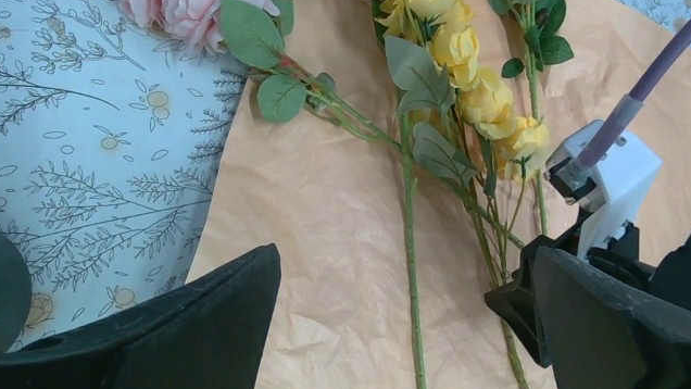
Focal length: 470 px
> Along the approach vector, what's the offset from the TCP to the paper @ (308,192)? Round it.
approx. 5 in
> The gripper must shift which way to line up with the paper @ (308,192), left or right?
left
